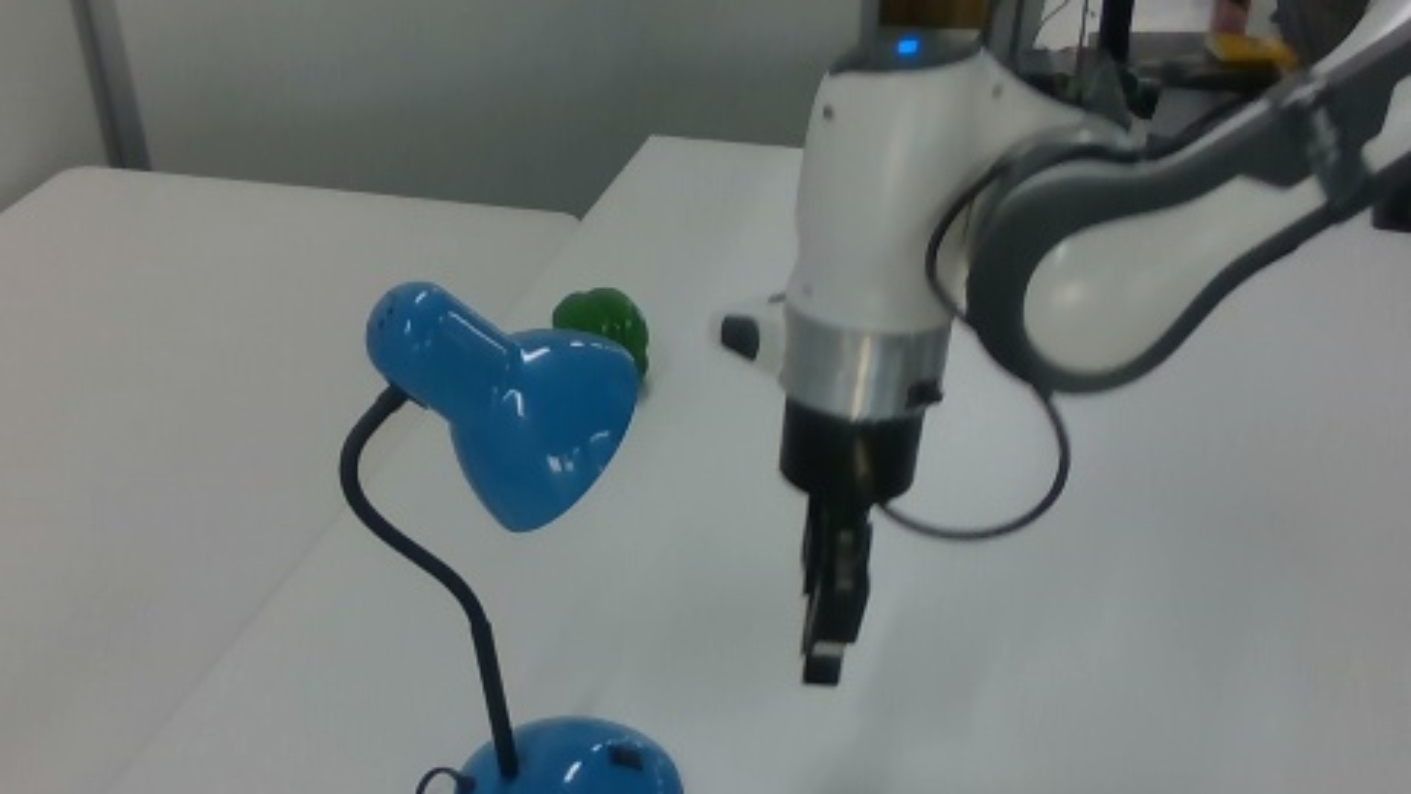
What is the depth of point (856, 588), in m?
0.934
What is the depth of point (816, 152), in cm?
85.4
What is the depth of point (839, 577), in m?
0.936
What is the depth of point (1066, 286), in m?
0.768
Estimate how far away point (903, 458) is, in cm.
93.2
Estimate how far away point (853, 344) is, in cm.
88.2
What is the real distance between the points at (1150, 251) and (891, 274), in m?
0.141
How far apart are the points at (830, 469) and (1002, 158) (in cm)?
17.9
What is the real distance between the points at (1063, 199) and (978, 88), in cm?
9.6
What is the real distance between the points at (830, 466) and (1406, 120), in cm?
31.6
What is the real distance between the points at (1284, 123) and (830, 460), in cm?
27.9
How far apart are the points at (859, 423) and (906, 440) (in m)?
0.033
